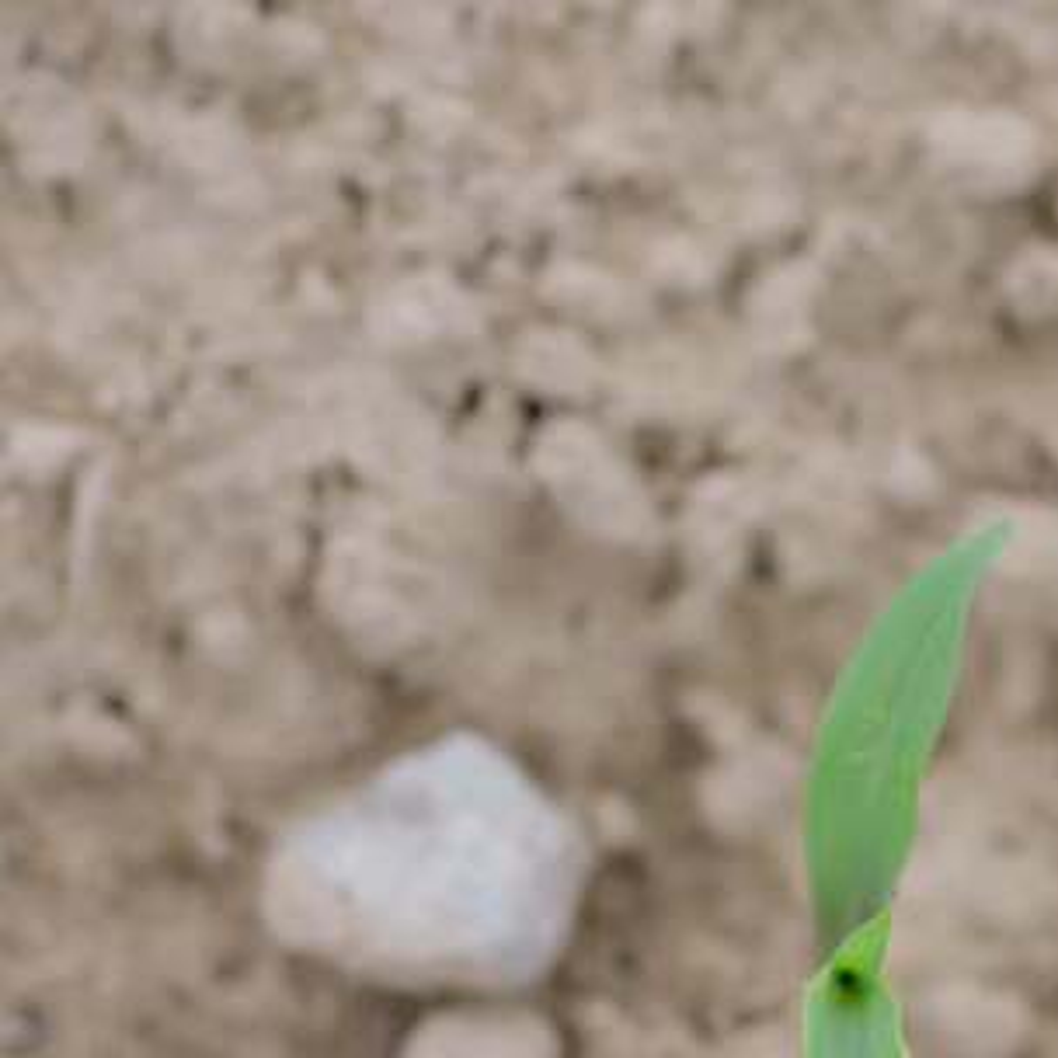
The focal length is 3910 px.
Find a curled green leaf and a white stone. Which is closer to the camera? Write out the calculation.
Curled green leaf: at (885, 739), depth ≈ 37.2 cm
White stone: at (433, 875), depth ≈ 41.2 cm
Comparison: 37.2 < 41.2
Answer: curled green leaf
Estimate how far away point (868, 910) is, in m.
0.38
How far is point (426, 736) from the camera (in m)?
0.43
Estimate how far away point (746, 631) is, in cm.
44.0
